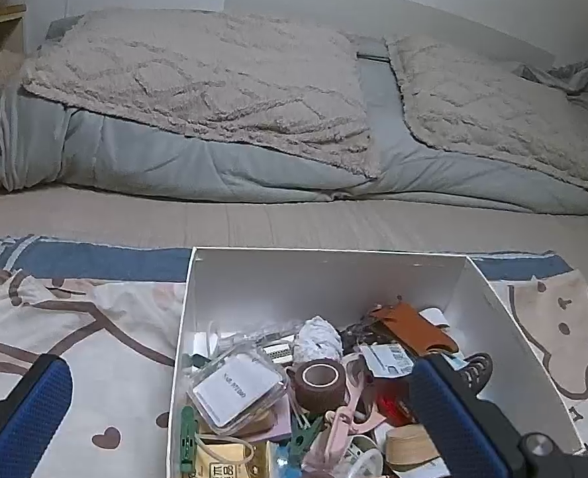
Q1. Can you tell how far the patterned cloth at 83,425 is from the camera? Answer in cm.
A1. 30.5 cm.

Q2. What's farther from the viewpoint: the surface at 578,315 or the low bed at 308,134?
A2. The more distant is the low bed at 308,134.

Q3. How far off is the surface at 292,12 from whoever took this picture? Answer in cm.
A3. About 98.4 cm.

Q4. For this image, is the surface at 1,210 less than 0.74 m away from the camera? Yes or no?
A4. Yes

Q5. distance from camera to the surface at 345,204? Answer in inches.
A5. That's 30.9 in.

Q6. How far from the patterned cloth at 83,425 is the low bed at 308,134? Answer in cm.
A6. About 62.1 cm, straight-line.

